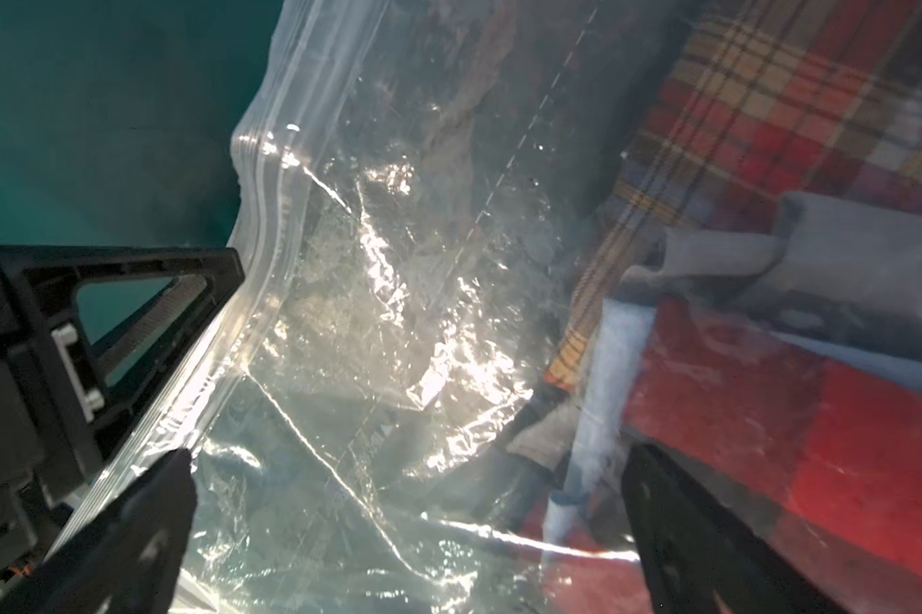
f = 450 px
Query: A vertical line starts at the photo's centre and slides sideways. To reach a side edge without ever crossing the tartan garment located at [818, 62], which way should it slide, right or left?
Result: left
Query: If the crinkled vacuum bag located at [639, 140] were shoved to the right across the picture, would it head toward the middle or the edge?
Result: the edge
